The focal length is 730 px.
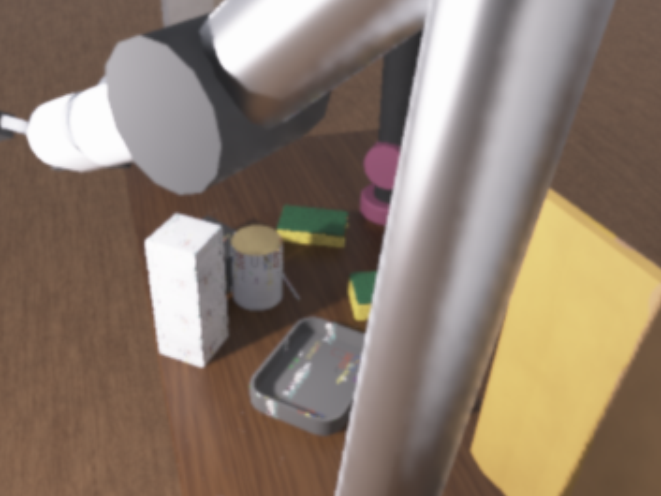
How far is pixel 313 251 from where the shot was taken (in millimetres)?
1226

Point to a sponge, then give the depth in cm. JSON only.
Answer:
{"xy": [313, 225], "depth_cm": 123.9}

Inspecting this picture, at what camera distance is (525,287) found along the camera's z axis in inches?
25.61

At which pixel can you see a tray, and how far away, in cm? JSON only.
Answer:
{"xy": [311, 377], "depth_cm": 98.3}

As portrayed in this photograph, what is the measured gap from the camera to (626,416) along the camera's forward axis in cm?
56.9

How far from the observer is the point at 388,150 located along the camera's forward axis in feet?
4.01

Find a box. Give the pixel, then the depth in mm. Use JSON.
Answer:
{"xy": [188, 289], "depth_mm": 920}

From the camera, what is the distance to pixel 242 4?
1.374 ft

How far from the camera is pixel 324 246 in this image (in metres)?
1.24

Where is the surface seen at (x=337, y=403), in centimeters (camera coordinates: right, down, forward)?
(1.0, 20.3, 94.6)

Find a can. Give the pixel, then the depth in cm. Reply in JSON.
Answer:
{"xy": [257, 268], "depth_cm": 104.4}

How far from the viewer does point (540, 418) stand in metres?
0.67

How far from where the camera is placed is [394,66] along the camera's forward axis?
115.5 centimetres
